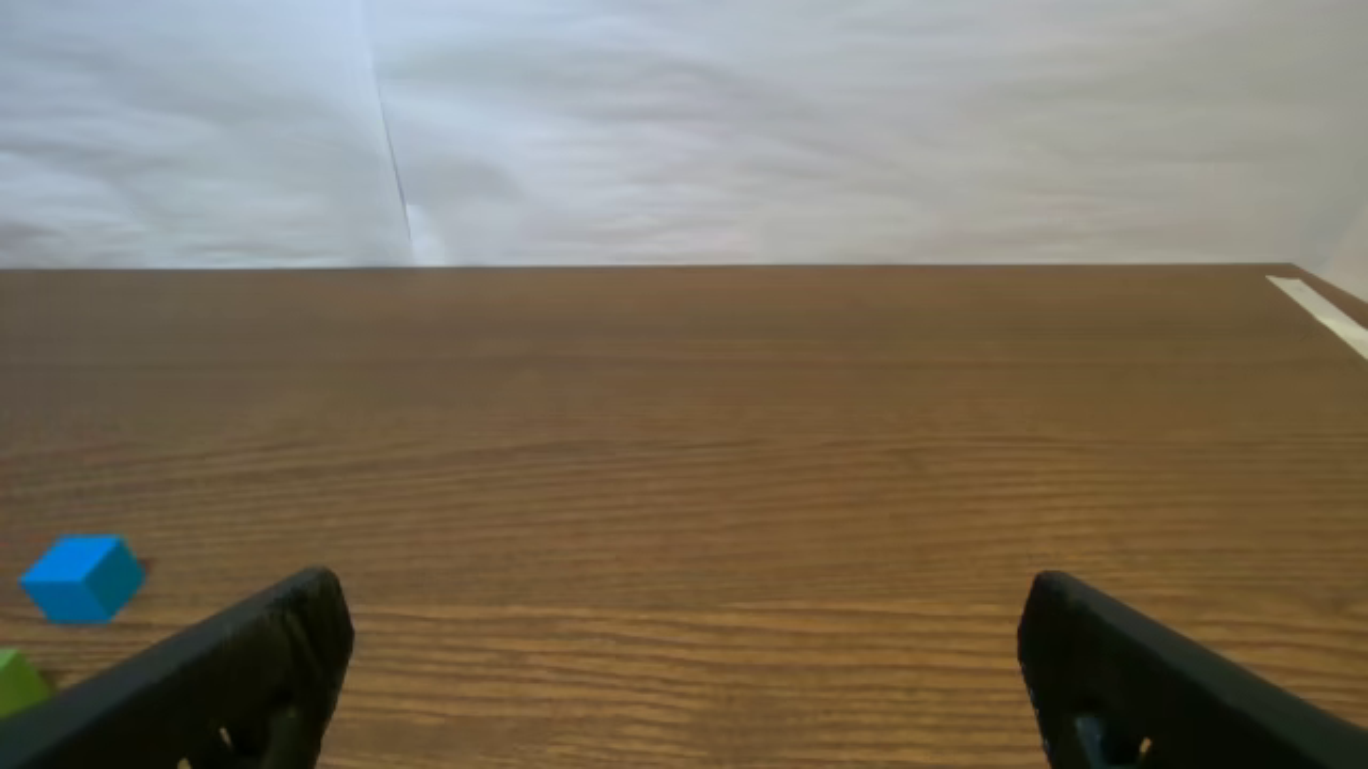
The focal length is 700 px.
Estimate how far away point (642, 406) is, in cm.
44.7
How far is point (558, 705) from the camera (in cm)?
27.1
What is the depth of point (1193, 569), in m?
0.328
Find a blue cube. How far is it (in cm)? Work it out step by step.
Position in the image: (82, 579)
Edges: (52, 547), (116, 610)
Size in pixels = sqrt((116 - 52)**2 + (610 - 547)**2) = 90 px
Physical size ~ 3.9 cm
Distance = focal length * physical size / size in pixels = 700 * 3.9 / 90 = 30.3 cm
